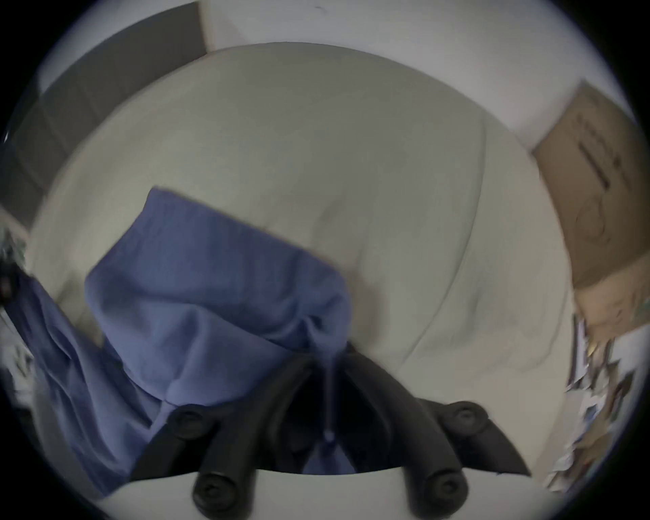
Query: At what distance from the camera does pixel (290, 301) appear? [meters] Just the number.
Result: 0.108
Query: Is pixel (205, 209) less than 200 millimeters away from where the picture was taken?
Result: yep
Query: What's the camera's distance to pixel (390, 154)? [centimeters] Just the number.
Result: 16.3
